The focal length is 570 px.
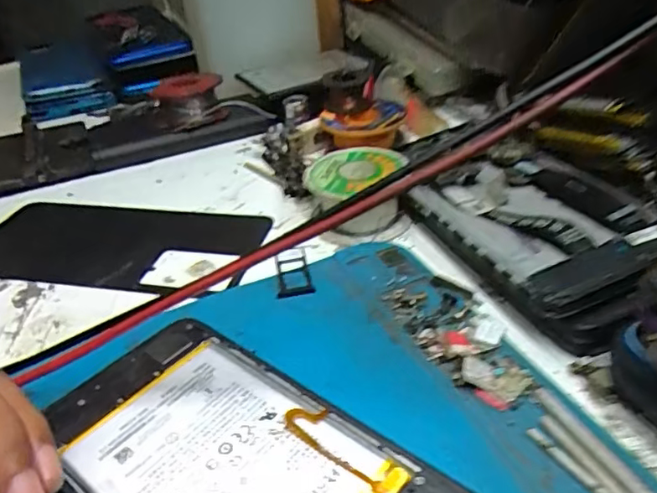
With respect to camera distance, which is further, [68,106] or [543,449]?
[68,106]

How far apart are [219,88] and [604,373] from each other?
1.023ft

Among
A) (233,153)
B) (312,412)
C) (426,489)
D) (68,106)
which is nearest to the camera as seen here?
(426,489)

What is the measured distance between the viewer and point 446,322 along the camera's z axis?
0.23 metres

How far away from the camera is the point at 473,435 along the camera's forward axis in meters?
0.18

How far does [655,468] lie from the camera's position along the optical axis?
17.1cm

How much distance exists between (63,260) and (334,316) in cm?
14.8

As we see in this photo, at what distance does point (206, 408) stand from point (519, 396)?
4.19 inches

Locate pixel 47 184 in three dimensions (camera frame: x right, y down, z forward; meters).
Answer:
(-0.182, -0.040, 0.369)

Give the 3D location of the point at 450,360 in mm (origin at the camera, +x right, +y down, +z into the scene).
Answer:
(45, 42, 211)

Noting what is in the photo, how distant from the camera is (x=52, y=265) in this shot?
0.29 m

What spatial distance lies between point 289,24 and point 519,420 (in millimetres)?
603

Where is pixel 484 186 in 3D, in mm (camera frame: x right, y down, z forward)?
(77, -29, 279)

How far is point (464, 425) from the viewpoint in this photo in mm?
189

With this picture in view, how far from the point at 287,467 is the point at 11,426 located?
7.7 centimetres

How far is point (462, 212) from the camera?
26.5cm

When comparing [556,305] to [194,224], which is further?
[194,224]

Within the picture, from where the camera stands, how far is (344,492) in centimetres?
16.3

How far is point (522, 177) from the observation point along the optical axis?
0.902 ft

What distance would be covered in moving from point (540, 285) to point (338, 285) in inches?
3.43

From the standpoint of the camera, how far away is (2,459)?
0.13 m

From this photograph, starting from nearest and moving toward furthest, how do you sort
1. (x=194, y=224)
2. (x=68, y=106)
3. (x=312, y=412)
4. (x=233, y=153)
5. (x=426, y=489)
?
(x=426, y=489) → (x=312, y=412) → (x=194, y=224) → (x=233, y=153) → (x=68, y=106)

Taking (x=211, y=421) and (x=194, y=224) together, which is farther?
(x=194, y=224)
